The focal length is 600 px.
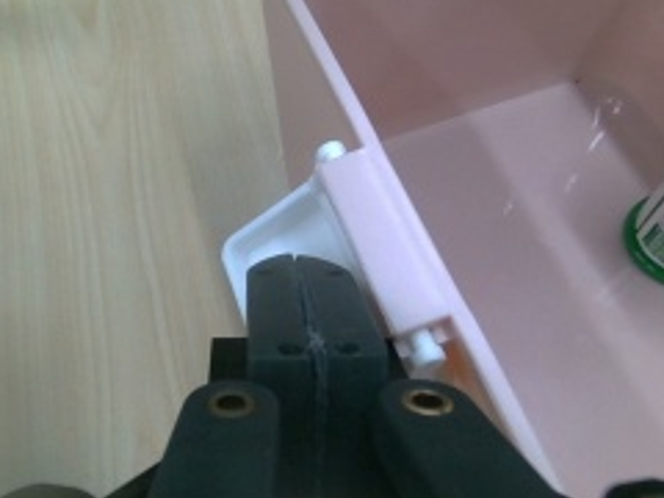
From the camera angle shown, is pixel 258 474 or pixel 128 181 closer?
pixel 258 474

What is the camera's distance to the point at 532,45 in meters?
0.246

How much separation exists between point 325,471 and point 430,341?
0.023 m

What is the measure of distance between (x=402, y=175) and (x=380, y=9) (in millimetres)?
69

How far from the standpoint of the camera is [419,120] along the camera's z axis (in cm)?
25.7

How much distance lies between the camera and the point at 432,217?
24.3 centimetres

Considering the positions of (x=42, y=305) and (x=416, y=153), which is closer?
(x=42, y=305)

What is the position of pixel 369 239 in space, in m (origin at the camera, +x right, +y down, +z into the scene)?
(0.005, -0.001, 0.083)

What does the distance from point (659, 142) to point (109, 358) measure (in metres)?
0.231

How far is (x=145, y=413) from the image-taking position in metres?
0.209

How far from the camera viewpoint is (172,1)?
31.3 centimetres

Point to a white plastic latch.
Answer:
[322,217]

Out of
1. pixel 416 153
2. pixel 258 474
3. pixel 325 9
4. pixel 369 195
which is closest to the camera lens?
pixel 258 474

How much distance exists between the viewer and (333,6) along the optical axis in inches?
7.77

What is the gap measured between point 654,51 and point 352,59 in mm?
119

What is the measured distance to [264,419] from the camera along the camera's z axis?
6.8 centimetres

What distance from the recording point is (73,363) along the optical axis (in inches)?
8.57

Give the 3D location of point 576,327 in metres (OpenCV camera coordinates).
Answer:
(0.083, 0.028, 0.221)
